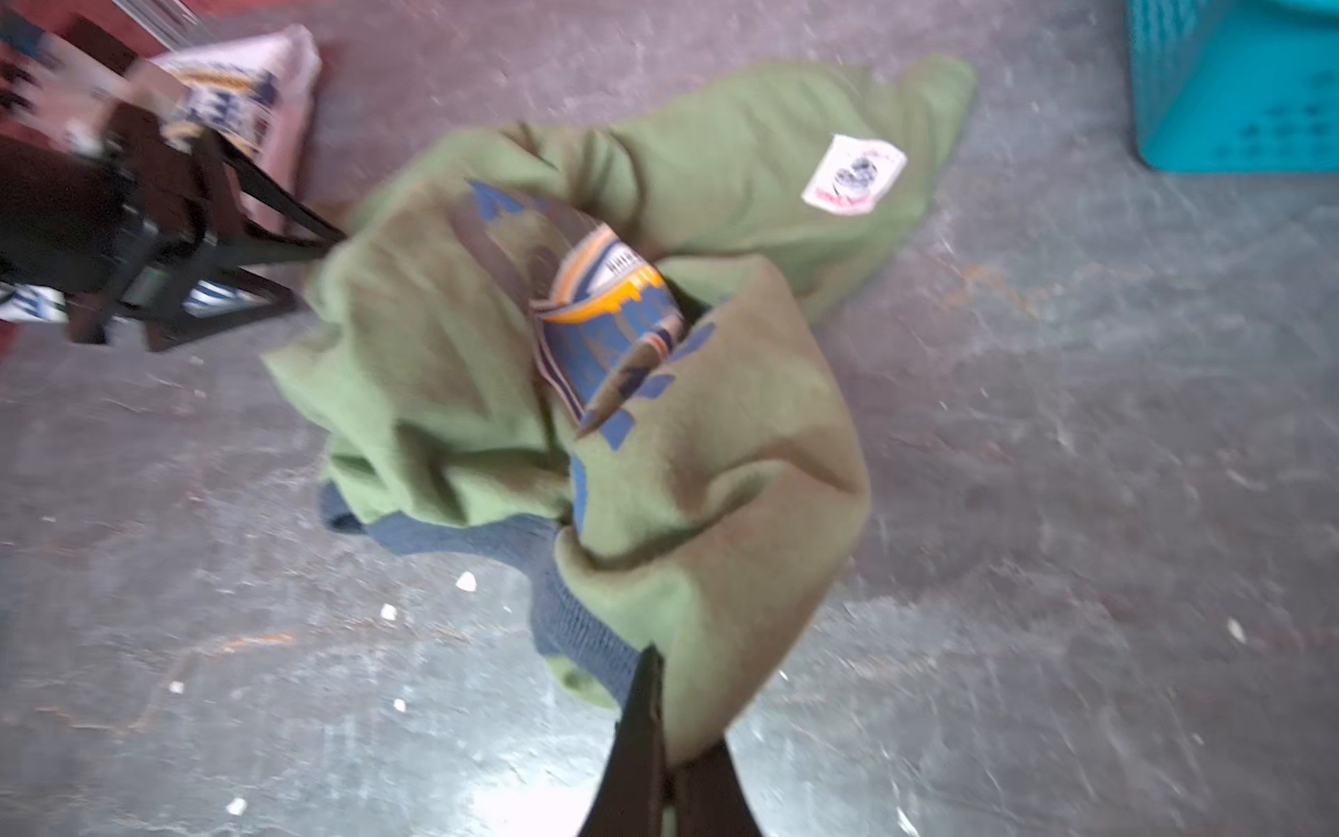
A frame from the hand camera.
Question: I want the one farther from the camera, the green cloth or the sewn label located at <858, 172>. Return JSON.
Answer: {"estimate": "sewn label"}

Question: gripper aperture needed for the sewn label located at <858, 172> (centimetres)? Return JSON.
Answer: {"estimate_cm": 3.9}

